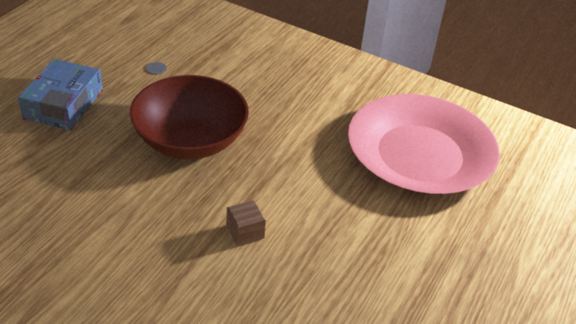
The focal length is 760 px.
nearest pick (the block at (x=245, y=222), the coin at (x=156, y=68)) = the block
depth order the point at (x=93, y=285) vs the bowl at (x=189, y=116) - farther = the bowl at (x=189, y=116)
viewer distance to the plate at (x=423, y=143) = 0.899 m
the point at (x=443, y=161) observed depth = 0.878 m
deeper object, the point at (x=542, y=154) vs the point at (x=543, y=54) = the point at (x=543, y=54)
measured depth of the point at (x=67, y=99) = 0.868 m
